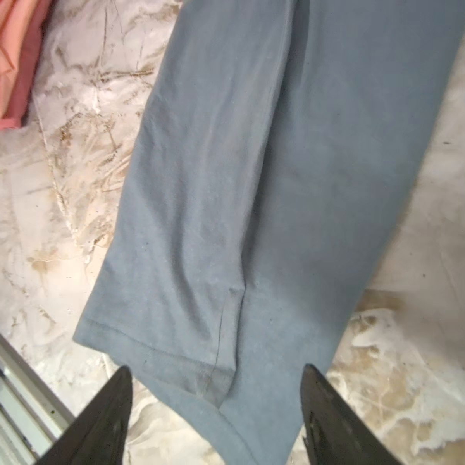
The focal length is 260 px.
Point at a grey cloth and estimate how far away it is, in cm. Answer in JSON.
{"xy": [293, 104], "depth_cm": 19.5}
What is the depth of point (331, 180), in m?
0.18
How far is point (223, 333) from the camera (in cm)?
20.0
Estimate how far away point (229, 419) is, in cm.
19.1
